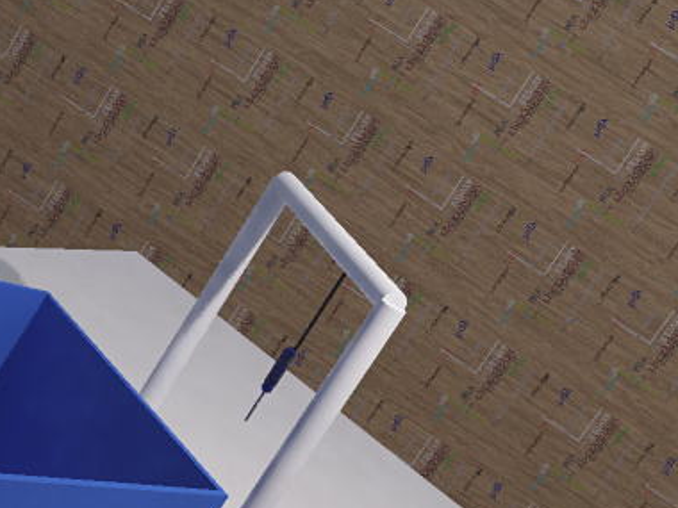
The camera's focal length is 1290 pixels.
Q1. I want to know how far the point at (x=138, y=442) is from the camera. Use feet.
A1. 3.6 feet

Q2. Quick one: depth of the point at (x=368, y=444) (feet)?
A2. 6.3 feet

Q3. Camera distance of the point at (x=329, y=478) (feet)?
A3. 5.6 feet

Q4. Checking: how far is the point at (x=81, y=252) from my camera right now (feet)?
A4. 6.4 feet

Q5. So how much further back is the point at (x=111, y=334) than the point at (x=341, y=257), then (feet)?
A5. 1.8 feet

